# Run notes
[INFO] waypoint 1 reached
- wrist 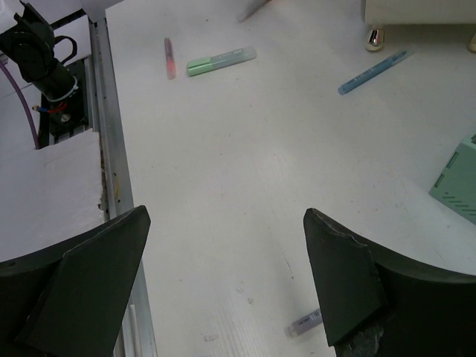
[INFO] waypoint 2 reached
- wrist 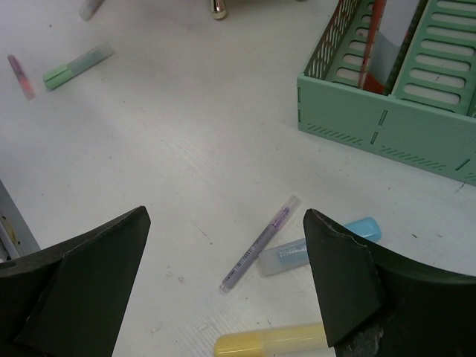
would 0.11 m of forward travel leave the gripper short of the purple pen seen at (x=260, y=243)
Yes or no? No
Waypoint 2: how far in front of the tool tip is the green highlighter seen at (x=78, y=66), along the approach 0.342 m
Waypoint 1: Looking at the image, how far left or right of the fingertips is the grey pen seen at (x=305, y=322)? 0.068 m to the right
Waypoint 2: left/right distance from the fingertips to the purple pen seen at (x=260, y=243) 0.029 m to the right
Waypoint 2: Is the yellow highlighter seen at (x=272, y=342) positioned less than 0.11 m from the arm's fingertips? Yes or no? No
